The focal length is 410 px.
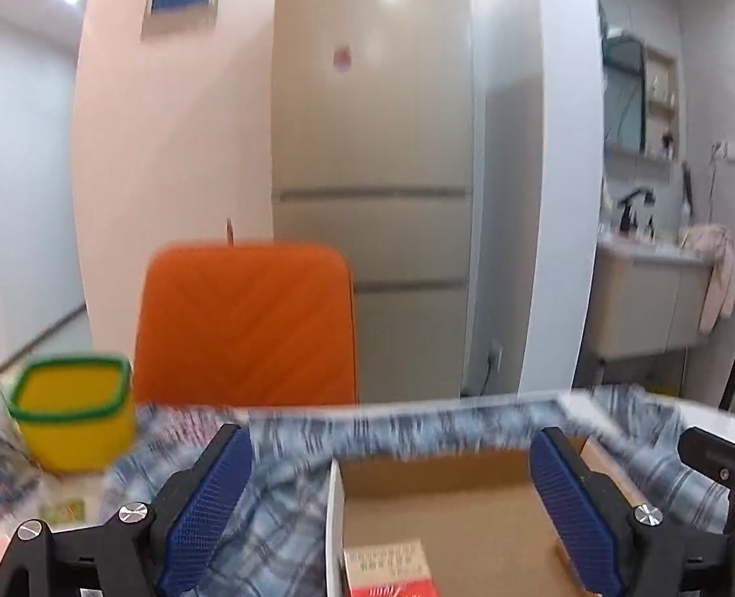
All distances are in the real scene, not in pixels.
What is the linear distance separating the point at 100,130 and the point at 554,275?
176.7 centimetres

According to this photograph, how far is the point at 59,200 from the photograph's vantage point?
2513mm

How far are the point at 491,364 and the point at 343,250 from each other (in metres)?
0.838

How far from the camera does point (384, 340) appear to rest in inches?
43.34

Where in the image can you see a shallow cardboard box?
(333, 540)

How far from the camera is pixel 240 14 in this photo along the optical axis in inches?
47.77

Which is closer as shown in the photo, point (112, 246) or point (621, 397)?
point (621, 397)

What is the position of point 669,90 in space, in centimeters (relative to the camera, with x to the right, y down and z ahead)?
(150.8, -109.7, 143.6)

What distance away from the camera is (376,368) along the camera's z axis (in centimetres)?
112.2

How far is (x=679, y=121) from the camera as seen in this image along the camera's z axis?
1.485m

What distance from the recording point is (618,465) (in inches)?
12.26

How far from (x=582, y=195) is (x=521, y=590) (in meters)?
1.208

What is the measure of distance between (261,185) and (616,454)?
1388mm

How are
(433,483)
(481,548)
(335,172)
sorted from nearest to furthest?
(481,548)
(433,483)
(335,172)

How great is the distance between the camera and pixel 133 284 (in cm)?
145.2

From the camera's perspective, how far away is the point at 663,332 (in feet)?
4.393

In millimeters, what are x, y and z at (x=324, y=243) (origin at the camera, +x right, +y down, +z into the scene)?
(-108, -138, 1011)

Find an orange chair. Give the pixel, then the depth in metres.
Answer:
(247, 322), 0.557 metres

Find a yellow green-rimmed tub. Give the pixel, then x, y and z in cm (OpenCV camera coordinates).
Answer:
[72, 415], at (-26.7, 9.9, 28.4)

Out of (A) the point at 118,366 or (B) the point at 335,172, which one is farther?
(B) the point at 335,172
